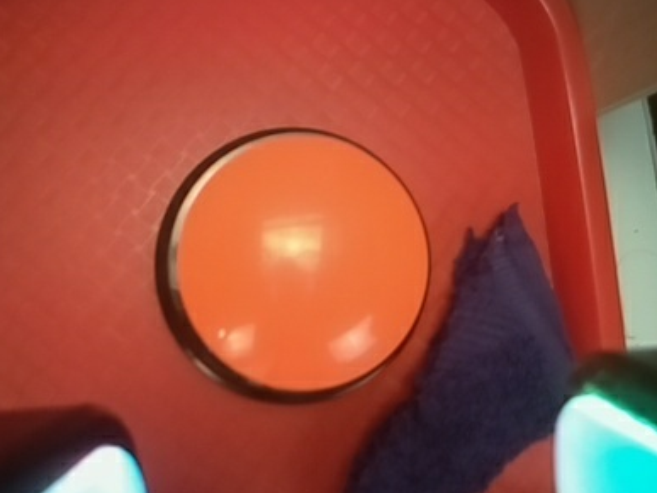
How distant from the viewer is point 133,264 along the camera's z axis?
18.4 cm

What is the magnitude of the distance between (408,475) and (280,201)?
9.6 cm

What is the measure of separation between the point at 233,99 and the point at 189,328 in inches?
3.21

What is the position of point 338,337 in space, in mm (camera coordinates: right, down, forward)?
(3, 26, 160)

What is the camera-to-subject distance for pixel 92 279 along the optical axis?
0.18 meters

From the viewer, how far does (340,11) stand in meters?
0.20

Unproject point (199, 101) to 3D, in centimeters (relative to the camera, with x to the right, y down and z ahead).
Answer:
(-4.4, -4.9, 19.2)

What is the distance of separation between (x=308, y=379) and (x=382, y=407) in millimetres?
46

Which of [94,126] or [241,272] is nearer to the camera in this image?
[241,272]

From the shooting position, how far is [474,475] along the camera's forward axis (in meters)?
0.18

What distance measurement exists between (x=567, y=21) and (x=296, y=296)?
147 millimetres

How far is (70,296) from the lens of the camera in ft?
0.59

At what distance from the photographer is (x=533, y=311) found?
0.19m

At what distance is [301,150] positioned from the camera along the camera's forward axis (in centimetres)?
16.3

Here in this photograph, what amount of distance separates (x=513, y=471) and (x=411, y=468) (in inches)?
1.85

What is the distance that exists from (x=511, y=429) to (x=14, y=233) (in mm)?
175

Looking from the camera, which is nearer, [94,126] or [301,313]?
[301,313]

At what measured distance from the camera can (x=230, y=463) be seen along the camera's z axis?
184mm

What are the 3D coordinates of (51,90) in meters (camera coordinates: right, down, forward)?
(-0.091, -0.051, 0.185)

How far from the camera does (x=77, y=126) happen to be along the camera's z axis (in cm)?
18.5

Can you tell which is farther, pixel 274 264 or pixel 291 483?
pixel 291 483
